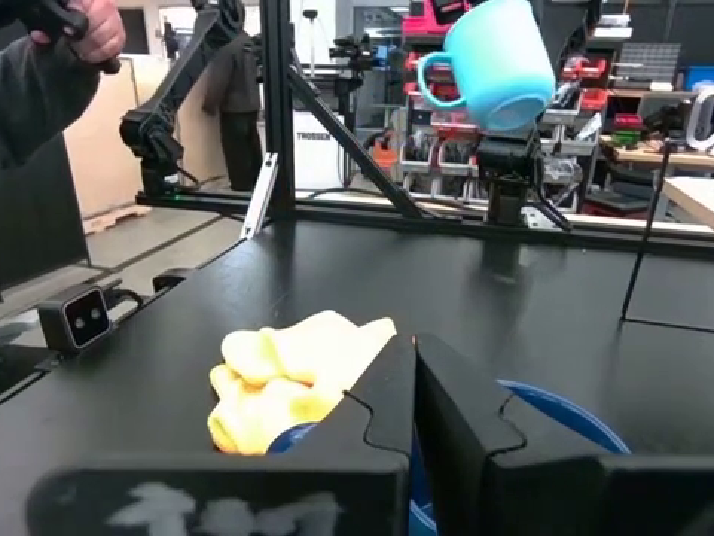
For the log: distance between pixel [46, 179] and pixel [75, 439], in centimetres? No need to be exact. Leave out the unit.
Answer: 288
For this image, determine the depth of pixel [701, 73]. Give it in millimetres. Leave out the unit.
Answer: 3516
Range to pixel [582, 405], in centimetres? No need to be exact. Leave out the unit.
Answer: 37
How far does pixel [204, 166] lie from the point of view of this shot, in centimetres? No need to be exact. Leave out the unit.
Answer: 357
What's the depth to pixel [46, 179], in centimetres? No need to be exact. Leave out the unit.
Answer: 269
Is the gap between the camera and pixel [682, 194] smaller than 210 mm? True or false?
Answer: False.
